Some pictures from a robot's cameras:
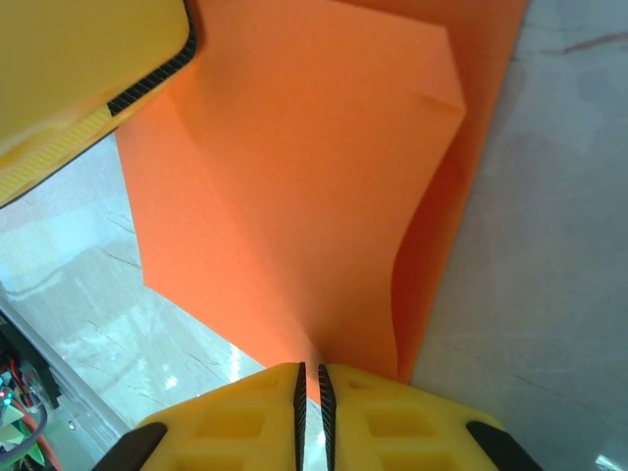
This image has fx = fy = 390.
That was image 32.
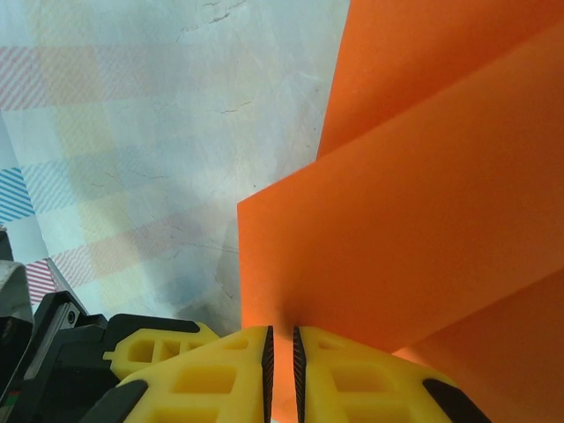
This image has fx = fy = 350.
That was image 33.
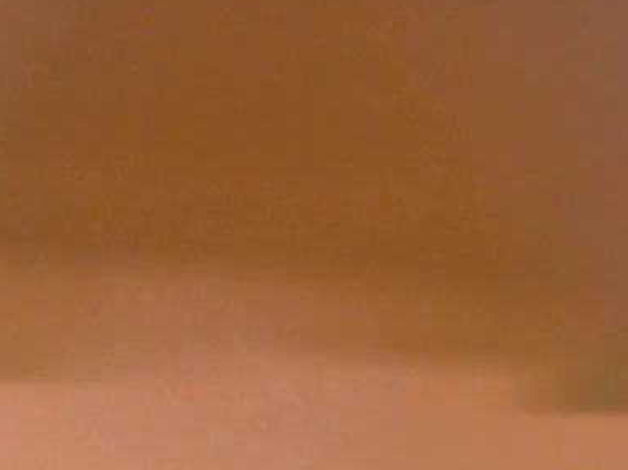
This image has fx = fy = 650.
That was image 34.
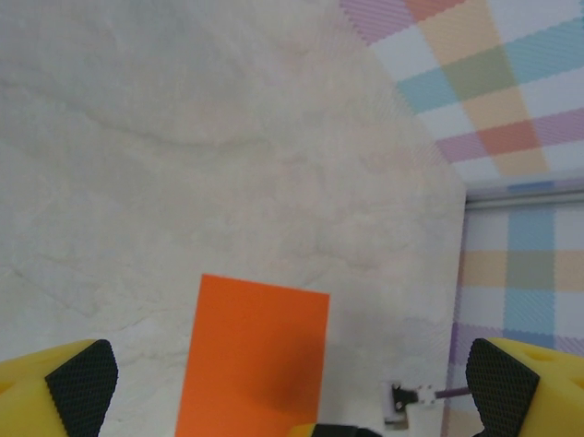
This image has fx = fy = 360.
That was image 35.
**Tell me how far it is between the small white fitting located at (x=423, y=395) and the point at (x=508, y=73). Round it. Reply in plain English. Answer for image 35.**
My estimate is 48 cm.

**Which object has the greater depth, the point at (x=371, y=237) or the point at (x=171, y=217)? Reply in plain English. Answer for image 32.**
The point at (x=171, y=217) is further.

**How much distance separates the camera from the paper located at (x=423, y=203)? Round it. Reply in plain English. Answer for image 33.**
7 cm.

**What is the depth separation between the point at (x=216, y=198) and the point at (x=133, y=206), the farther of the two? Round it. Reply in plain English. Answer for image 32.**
Around 3 cm, I think.

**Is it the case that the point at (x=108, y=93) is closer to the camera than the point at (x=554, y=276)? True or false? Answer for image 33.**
False

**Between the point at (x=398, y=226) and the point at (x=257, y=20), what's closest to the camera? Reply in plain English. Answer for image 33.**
Should be the point at (x=398, y=226).

